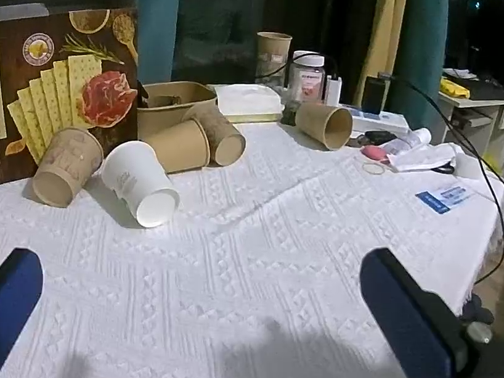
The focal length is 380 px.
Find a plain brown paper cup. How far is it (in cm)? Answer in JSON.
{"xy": [181, 147], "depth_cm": 49.8}
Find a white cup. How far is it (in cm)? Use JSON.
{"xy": [134, 172], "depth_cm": 40.5}
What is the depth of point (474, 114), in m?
1.256
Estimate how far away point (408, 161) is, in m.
0.560
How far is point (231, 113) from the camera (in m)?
0.665
